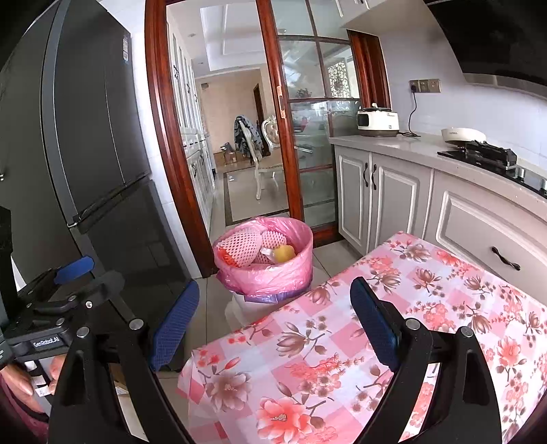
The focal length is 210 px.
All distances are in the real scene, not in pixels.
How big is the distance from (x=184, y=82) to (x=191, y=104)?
0.431m

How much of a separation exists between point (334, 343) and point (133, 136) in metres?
1.179

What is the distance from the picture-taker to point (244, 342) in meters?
0.327

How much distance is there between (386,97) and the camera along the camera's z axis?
118.5cm

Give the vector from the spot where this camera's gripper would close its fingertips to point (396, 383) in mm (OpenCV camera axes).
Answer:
(38, 14, -85)

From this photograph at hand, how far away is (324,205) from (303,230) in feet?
3.765

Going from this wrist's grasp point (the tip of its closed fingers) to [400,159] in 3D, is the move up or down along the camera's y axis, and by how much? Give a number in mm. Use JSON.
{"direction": "up", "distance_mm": 305}

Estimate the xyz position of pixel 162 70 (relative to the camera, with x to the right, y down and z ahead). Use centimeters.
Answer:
(-67.6, -93.4, 87.0)

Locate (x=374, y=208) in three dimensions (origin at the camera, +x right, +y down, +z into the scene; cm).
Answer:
(51.2, -8.8, 100.4)

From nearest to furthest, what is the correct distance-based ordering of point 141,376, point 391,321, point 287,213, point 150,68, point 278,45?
1. point 141,376
2. point 391,321
3. point 150,68
4. point 278,45
5. point 287,213

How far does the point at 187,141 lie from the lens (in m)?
1.635

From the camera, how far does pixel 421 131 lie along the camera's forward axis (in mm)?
1038

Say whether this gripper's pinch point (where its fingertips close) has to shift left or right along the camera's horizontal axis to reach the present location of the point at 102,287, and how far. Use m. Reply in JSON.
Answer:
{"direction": "left", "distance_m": 0.126}

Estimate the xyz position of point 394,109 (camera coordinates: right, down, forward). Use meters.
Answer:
(0.872, -0.857, 1.196)

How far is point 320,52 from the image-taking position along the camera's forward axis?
1.088 meters

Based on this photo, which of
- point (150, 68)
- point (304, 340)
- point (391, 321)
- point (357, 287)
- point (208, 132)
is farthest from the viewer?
point (208, 132)

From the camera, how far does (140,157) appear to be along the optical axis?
0.915 m

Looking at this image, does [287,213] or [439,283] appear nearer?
[439,283]

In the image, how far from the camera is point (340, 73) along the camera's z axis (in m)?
1.191

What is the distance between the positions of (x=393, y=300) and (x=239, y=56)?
4924 millimetres

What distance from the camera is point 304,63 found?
1110 millimetres

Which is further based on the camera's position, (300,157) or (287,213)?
(287,213)

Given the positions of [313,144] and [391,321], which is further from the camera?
[313,144]

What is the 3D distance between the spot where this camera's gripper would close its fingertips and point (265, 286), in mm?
280

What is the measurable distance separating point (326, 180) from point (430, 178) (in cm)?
96.9

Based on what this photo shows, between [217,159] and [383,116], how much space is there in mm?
4926

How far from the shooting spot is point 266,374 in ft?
0.874
